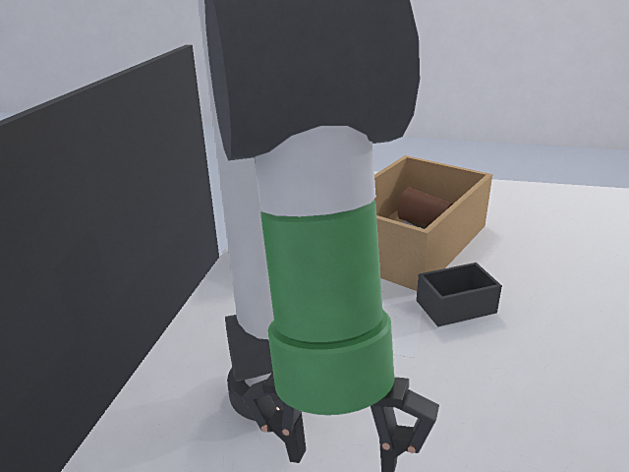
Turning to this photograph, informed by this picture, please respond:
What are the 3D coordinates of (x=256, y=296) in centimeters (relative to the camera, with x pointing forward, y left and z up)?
(63.4, 6.9, -7.2)

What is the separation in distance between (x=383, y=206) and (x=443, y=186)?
0.449 ft

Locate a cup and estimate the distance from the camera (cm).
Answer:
(421, 206), 111.3 cm

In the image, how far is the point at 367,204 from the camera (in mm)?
279

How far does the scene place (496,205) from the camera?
123.9 centimetres

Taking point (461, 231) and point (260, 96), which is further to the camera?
point (461, 231)

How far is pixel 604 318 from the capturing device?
870 millimetres

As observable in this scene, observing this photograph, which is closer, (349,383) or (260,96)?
(260,96)

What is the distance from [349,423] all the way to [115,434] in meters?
0.301

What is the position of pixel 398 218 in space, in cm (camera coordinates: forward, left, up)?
(118.2, -18.6, 3.8)

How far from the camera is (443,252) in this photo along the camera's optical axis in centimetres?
97.5

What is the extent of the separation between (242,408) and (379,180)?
22.90 inches

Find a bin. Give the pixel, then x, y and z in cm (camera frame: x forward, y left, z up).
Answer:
(462, 302), at (85.0, -23.5, -10.5)

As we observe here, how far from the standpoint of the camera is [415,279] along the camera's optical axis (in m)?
0.938

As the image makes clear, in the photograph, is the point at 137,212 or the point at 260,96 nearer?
the point at 260,96

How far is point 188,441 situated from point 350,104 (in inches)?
22.03

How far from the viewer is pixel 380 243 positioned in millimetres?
950

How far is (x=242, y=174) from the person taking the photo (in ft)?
1.871

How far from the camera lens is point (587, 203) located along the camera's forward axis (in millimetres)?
1237
